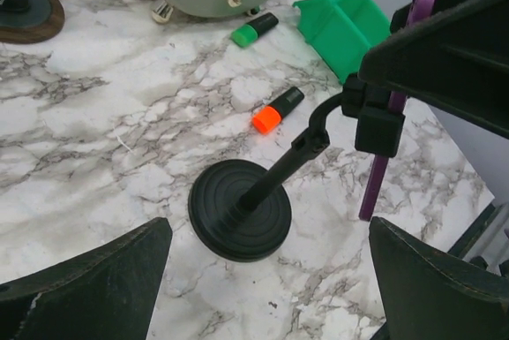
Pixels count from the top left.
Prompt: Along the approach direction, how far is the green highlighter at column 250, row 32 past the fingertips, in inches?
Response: 15.4

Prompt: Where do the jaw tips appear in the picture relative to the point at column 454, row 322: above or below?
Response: Above.

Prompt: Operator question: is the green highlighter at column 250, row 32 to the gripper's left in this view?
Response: Yes.

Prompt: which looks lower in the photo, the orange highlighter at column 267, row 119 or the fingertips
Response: The fingertips.

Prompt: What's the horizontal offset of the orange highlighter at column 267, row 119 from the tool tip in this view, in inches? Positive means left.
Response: +0.6

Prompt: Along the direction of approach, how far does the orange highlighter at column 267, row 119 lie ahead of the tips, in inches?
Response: 9.9

